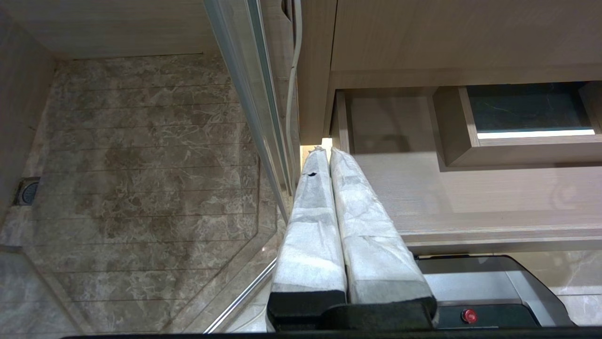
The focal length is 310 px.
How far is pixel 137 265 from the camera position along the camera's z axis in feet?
0.774

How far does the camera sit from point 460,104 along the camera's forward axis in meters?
0.170

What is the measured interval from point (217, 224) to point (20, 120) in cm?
20.0

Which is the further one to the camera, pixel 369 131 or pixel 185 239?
pixel 185 239

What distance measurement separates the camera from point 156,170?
26.1cm

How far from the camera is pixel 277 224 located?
0.242 m

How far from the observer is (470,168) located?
0.625 feet

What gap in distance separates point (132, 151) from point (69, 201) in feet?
0.211

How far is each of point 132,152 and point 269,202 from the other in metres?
0.130

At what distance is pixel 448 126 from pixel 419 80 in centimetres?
4.5

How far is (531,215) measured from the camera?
18.1 cm

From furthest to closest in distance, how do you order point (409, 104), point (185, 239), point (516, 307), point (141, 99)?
point (141, 99) > point (185, 239) > point (409, 104) > point (516, 307)

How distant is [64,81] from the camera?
29.7 cm

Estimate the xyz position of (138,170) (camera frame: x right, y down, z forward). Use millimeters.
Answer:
(-139, -3, 262)

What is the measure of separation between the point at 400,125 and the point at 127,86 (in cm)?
25.4

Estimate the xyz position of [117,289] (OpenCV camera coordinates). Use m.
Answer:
(-0.138, 0.087, 0.231)

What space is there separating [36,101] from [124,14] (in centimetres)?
12.0

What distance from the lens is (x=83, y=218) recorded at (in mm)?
250

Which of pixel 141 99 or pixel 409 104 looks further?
pixel 141 99

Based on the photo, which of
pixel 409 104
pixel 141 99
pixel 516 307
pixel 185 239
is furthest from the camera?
pixel 141 99

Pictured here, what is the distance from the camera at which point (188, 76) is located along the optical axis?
29.3 centimetres

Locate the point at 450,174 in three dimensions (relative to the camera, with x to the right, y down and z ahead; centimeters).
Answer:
(9.4, 0.0, 19.0)

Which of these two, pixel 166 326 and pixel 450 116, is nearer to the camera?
pixel 450 116
